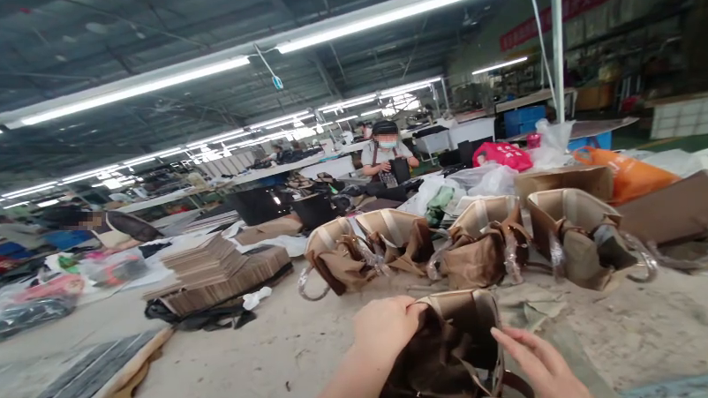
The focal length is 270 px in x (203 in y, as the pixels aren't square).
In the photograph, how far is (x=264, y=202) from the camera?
147.8 centimetres

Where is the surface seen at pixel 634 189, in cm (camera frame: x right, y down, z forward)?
(78.8, -4.5, 67.7)

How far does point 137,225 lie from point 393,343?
108.23 inches

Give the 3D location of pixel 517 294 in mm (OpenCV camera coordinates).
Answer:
(349, 268, 508)

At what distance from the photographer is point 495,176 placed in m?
0.900

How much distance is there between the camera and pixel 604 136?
1.949 metres

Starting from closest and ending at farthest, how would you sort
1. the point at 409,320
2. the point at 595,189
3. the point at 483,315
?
the point at 409,320 → the point at 483,315 → the point at 595,189

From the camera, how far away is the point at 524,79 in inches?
309.61

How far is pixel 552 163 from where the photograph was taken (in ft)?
4.148

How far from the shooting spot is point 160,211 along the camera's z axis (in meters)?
7.214

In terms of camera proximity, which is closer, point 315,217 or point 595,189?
point 595,189

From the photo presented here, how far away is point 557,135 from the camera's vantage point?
143.1 centimetres

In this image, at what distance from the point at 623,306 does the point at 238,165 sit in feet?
24.773

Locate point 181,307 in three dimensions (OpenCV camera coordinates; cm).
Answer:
(-54.7, 46.0, 90.3)

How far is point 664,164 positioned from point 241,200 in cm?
171.6

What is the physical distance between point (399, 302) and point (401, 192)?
3.752 ft

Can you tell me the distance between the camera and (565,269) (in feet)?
1.476

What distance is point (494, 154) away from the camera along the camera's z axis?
1.320 metres

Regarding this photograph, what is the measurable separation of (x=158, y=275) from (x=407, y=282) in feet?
4.714

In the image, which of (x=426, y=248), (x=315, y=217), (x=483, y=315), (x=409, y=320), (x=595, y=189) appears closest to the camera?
(x=409, y=320)

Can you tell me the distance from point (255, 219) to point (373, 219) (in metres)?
0.823

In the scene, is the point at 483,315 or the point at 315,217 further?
the point at 315,217
